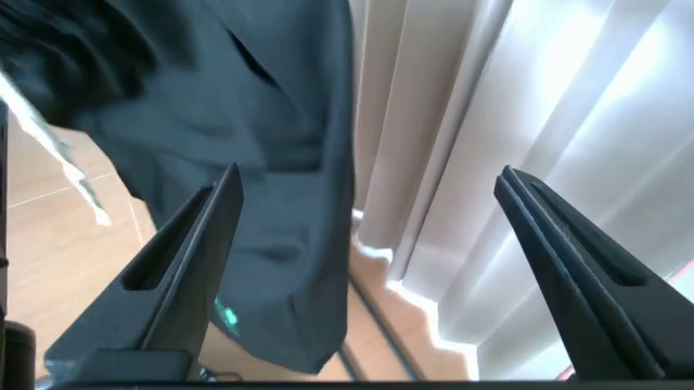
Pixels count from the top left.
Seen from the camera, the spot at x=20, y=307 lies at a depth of 43.8 inches.
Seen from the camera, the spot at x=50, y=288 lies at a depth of 45.9 inches.
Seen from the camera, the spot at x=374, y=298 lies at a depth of 49.5 inches.
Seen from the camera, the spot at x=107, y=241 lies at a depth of 51.4 inches.
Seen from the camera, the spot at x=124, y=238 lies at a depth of 52.0 inches.
